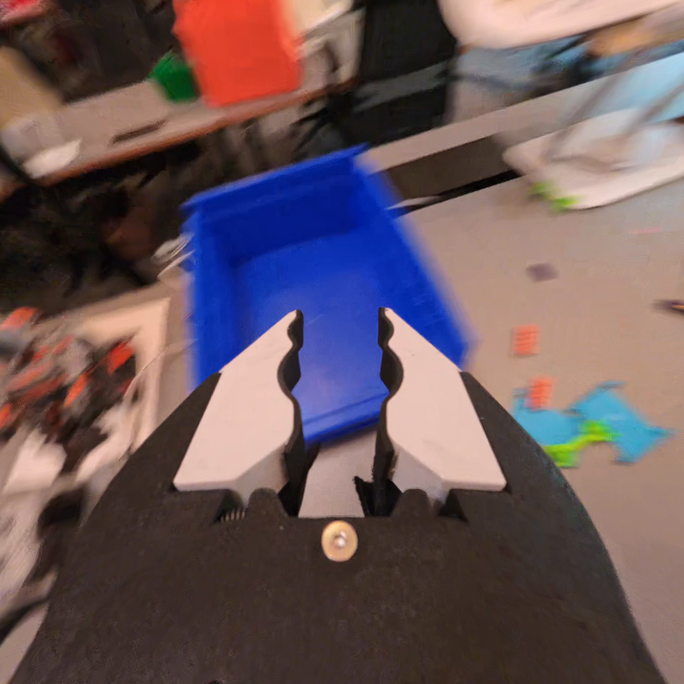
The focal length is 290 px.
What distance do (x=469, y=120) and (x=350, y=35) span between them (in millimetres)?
1612

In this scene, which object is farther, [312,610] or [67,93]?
[67,93]

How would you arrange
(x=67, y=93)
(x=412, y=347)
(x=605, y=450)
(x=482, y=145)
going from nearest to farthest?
1. (x=412, y=347)
2. (x=605, y=450)
3. (x=482, y=145)
4. (x=67, y=93)

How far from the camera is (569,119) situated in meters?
0.485

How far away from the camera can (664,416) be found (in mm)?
268

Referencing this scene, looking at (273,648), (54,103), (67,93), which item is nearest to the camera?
(273,648)

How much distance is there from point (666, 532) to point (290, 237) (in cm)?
48.4

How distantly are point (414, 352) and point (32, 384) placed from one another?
53.5cm

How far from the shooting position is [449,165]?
18.39 inches

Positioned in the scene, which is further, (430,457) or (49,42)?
(49,42)

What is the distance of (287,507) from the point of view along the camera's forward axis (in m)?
0.260

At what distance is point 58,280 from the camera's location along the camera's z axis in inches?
74.85

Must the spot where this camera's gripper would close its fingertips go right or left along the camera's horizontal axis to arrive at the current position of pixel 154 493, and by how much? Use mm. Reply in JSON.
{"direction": "left", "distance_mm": 39}

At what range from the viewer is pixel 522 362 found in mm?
307

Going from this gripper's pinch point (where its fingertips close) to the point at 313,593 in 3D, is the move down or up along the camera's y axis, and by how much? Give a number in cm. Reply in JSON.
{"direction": "down", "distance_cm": 5.3}

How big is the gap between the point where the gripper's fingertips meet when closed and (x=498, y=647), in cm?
12.8

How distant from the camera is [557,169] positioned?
16.87 inches

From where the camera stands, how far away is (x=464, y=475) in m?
0.063

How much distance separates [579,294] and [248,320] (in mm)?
400

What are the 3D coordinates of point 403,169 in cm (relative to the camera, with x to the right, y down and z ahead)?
(10.2, -28.7, 47.7)

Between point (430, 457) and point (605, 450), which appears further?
point (605, 450)

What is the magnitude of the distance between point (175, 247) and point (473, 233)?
1792 millimetres

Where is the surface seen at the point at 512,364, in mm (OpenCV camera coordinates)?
(183, 24, 308)

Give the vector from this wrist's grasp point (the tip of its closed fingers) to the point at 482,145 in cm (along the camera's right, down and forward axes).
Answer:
(23.6, -31.5, 33.0)

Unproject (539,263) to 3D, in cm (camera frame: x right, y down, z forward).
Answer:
(24.9, -9.9, 36.2)

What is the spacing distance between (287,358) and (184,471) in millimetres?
45

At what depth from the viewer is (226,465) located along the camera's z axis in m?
0.065
